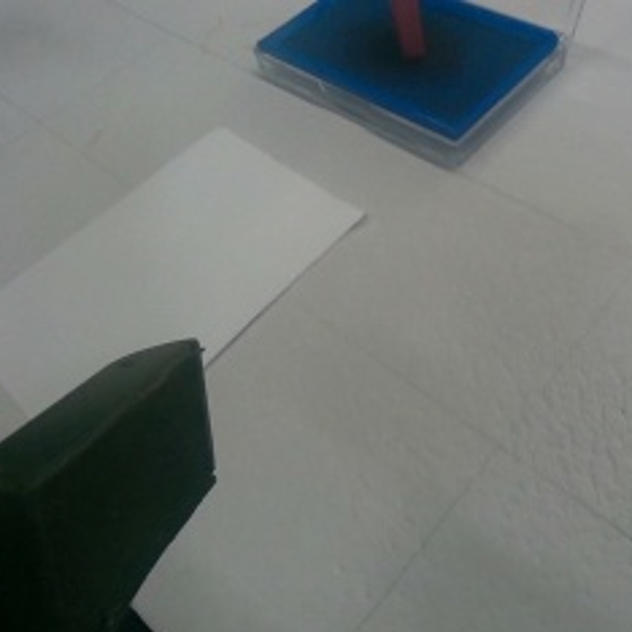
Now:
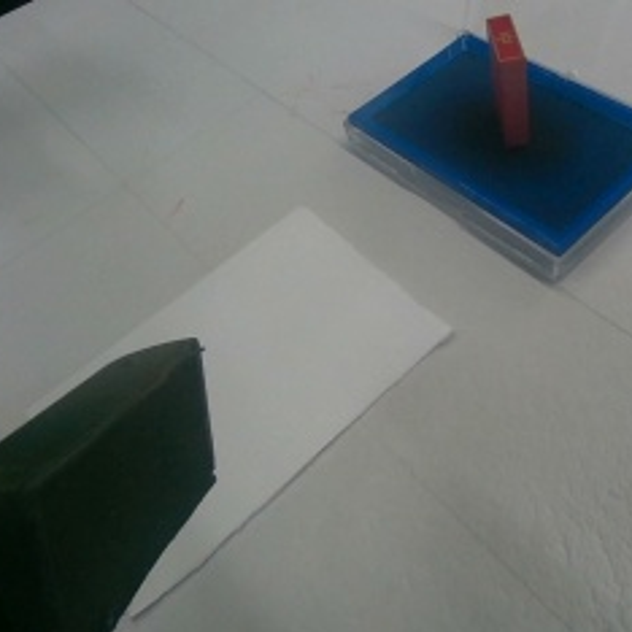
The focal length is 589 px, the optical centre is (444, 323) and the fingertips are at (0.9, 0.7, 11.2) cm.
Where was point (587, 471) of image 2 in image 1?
[490, 311]
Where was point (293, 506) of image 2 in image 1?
[227, 369]
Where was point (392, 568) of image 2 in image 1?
[322, 406]
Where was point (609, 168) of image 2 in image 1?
[496, 69]
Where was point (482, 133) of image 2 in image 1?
[381, 49]
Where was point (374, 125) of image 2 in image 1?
[282, 49]
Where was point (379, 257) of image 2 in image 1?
[294, 162]
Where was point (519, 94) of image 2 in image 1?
[413, 15]
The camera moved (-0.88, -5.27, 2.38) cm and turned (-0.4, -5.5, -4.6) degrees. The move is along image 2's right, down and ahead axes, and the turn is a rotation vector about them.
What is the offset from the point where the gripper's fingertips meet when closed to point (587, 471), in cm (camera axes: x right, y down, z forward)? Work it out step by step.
Match in image 1: (490, 311)
Lens distortion: small
With the camera's turn undone = (490, 311) rotated by (0.4, 5.5, 4.6) degrees = (548, 313)
Disparity in y = 313 − 471 = -158 px
Pixels from centre = 313 − 323 = -10 px
Depth = (focal length × move down − pixels from centre × move ahead) / disparity = (589 × (-5.27) − (-10) × 2.38) / (-158) = (-3104.03 − (-23.8)) / (-158) = -3080.23 / (-158) = 19.5 cm
Right of the camera = (x − centre x) × depth / focal length = (587 − 444) × 19.5 / 589 = 4.7 cm
Down from the camera = (y − centre y) × depth / focal length = (471 − 323) × 19.5 / 589 = 4.9 cm
From the fingertips = (right, down, depth) − fingertips = (4.7, 4.9, 19.5) − (0.9, 0.7, 11.2) = (3.8, 4.2, 8.3) cm
Would the fingertips close on that exact spot? no
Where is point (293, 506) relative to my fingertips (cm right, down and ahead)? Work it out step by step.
Match in image 1: (227, 369)
Lens distortion: small
With the camera's turn undone = (227, 369) rotated by (0.4, 5.5, 4.6) degrees = (287, 349)
Disparity in y = 349 − 506 = -157 px
Pixels from centre = 349 − 323 = 26 px
Depth = (focal length × move down − pixels from centre × move ahead) / disparity = (589 × (-5.27) − 26 × 2.38) / (-157) = (-3104.03 − 61.88) / (-157) = -3165.91 / (-157) = 20.2 cm
Right of the camera = (x − centre x) × depth / focal length = (293 − 444) × 20.2 / 589 = -5.2 cm
Down from the camera = (y − centre y) × depth / focal length = (506 − 323) × 20.2 / 589 = 6.3 cm
From the fingertips = (right, down, depth) − fingertips = (-5.2, 6.3, 20.2) − (0.9, 0.7, 11.2) = (-6.1, 5.6, 9.0) cm
Would the fingertips close on that exact spot? no
